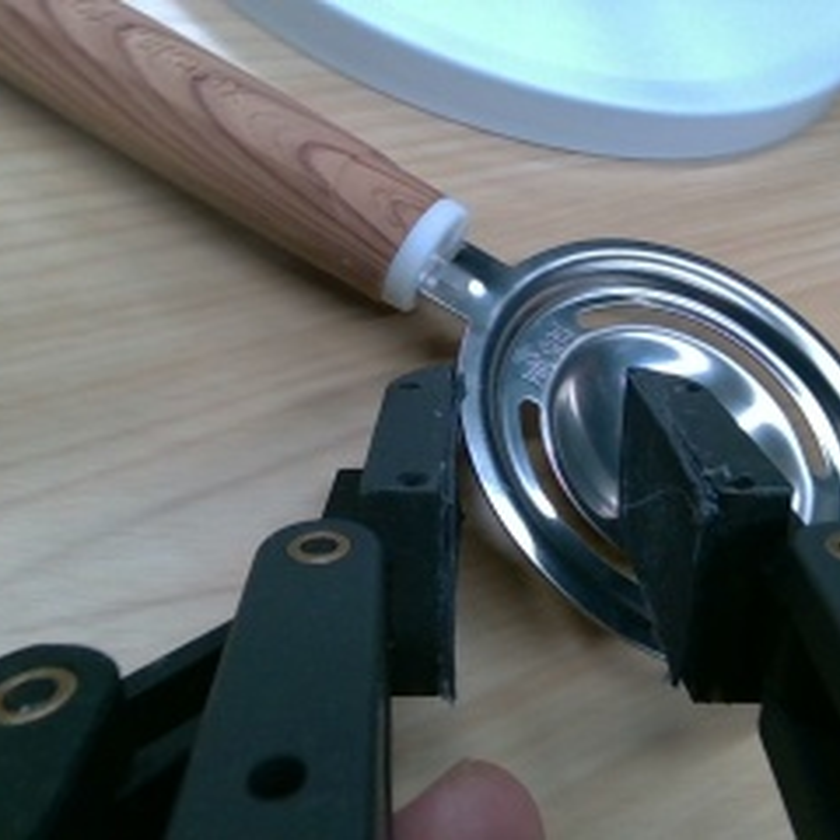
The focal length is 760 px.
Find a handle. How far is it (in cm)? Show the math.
Position in the image: (148, 92)
Endpoints: (148, 164), (210, 58)
Apparent size = sqrt((210 - 148)**2 + (164 - 58)**2) = 123 px
True size ~ 1.9 cm
Distance = focal length * true size / apparent size = 760 * 1.9 / 123 = 11.7 cm
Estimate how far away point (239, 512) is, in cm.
10.2
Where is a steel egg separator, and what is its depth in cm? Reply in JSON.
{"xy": [607, 306], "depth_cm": 11.2}
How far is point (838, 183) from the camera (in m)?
0.18
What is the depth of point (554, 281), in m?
0.11
